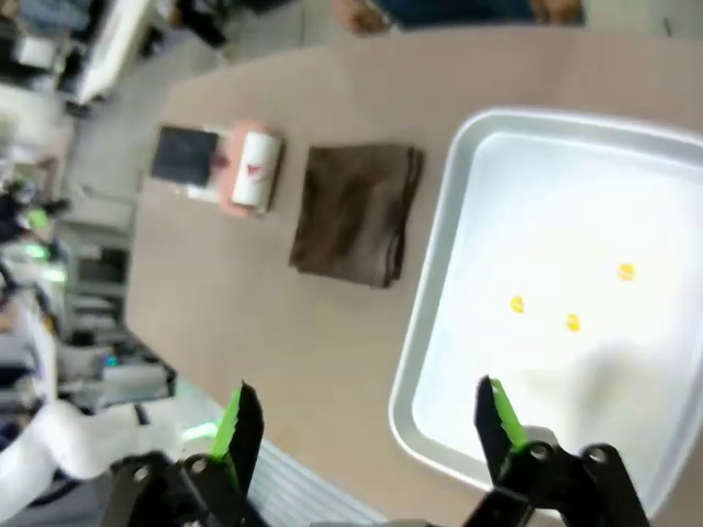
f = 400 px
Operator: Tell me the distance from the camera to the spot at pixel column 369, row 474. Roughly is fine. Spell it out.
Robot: seventeen inches
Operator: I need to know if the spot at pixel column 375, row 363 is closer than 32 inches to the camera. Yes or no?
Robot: yes
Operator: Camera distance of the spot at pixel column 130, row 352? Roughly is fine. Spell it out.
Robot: eighty inches
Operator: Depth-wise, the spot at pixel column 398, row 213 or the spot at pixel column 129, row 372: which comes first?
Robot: the spot at pixel column 398, row 213
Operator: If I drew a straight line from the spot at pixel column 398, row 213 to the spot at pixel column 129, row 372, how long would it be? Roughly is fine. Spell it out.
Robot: eighty-three inches
